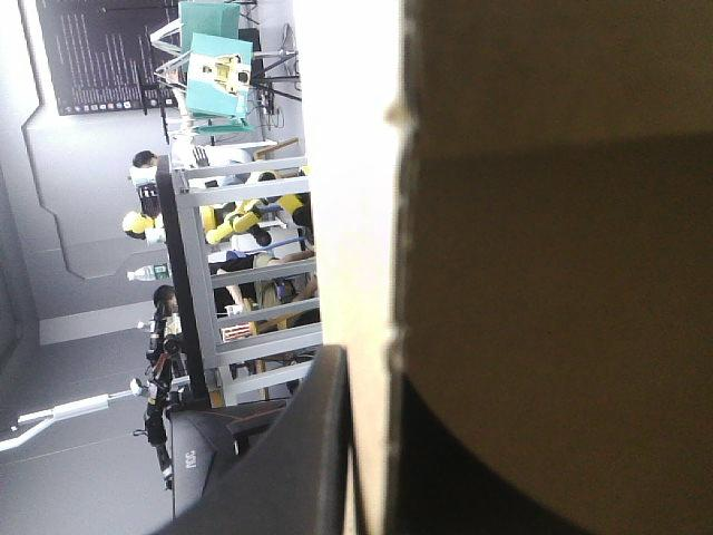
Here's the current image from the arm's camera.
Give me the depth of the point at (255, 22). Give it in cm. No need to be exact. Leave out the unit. 416
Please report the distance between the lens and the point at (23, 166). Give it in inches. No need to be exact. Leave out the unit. 188
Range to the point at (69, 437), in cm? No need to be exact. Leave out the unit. 392
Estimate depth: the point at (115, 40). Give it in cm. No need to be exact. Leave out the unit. 464
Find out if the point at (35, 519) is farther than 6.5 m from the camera nope
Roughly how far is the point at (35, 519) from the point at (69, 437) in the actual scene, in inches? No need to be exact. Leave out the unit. 25
